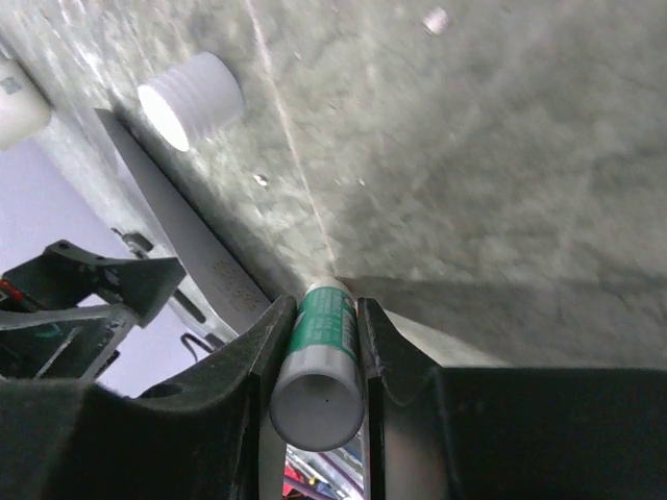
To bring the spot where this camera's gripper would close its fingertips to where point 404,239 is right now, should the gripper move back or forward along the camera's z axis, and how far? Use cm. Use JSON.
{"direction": "back", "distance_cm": 3.4}

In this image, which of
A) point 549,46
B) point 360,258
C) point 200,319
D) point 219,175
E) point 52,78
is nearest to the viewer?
point 549,46

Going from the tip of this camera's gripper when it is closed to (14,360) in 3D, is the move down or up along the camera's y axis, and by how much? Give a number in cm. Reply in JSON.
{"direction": "down", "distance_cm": 5.2}

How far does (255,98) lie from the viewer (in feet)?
0.40

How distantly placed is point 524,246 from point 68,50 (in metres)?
0.23

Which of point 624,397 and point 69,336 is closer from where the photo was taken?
point 624,397

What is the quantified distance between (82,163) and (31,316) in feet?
0.67

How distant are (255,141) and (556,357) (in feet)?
0.34

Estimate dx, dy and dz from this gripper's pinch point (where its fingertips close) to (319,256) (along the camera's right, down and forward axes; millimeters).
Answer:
(-4, -16, 16)

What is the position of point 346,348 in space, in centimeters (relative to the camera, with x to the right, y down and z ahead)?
(0.3, 2.3, 10.7)

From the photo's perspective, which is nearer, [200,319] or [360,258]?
[360,258]

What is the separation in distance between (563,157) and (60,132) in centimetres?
45.0

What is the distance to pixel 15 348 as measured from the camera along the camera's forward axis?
29.1 centimetres

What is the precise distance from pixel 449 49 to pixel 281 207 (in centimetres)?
9.8

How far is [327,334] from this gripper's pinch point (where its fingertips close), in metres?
0.04

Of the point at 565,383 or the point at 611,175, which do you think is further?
the point at 611,175

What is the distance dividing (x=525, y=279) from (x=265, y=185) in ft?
0.31

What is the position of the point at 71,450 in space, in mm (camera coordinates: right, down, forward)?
(-20, 15, 35)

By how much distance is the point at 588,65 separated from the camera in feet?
0.19

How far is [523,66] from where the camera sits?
0.06 metres

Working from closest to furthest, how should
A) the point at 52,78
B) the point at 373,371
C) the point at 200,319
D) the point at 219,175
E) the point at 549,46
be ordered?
1. the point at 549,46
2. the point at 373,371
3. the point at 219,175
4. the point at 52,78
5. the point at 200,319

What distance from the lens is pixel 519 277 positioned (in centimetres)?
9.4

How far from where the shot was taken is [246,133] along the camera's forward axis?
0.463 feet

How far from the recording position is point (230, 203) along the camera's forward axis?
0.20m

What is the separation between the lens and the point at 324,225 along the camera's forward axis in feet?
0.47

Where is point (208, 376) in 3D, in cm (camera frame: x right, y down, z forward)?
(-2.2, 2.3, 8.1)

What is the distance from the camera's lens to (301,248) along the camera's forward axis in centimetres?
17.2
